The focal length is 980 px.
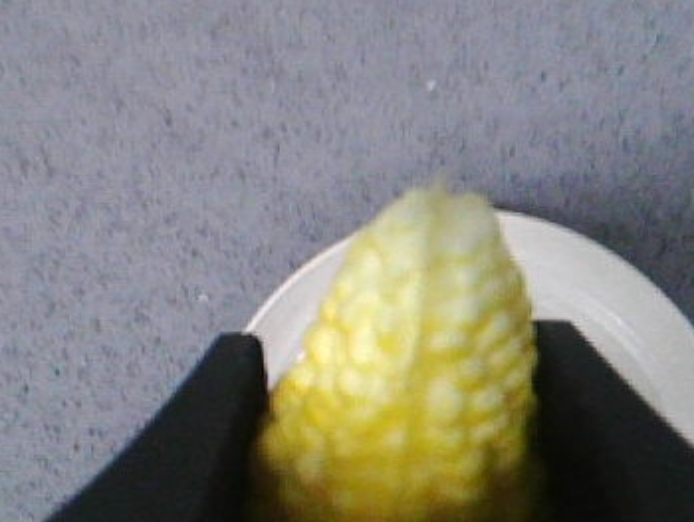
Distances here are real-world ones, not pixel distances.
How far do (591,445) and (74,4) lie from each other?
450 millimetres

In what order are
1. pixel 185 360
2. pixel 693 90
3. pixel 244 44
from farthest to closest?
pixel 244 44
pixel 185 360
pixel 693 90

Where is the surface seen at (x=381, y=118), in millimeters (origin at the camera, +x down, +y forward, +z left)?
(-62, 423, -15)

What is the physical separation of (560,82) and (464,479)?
0.327 metres

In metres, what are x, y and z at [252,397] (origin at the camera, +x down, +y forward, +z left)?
(0.014, 0.108, 0.010)

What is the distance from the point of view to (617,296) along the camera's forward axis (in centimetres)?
35.5

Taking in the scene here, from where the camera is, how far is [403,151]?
1.364 ft

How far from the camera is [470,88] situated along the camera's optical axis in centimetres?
41.4

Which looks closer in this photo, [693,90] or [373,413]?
[373,413]

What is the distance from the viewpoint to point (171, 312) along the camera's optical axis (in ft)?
1.404

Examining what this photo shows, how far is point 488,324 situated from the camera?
0.101 metres

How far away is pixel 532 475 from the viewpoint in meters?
0.108

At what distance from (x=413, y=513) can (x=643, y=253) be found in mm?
298

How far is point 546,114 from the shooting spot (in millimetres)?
402

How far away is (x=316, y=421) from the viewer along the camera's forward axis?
10.4cm

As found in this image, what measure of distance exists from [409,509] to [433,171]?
31.6 cm

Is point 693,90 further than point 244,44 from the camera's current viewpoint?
No

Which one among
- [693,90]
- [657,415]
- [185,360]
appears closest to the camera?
[657,415]

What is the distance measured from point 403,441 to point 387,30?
355mm

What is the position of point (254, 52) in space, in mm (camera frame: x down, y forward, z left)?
(-97, 450, 43)

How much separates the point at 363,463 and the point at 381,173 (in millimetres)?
321

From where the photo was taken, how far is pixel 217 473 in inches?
3.60

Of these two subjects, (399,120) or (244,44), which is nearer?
(399,120)
